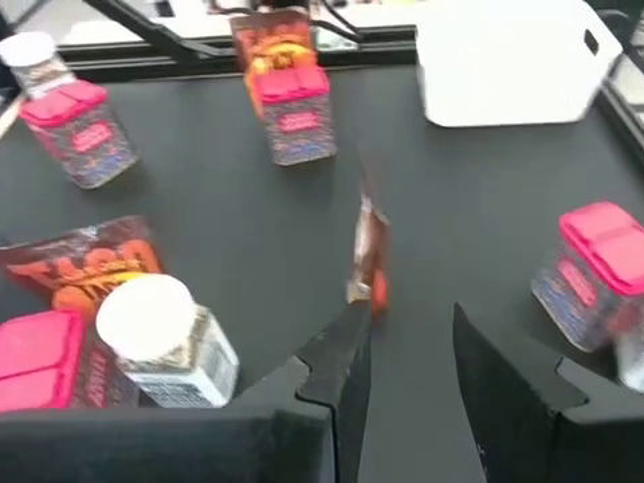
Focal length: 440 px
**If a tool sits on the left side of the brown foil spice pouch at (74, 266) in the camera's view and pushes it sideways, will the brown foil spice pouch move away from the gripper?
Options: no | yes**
no

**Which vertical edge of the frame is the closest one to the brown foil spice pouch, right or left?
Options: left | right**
left

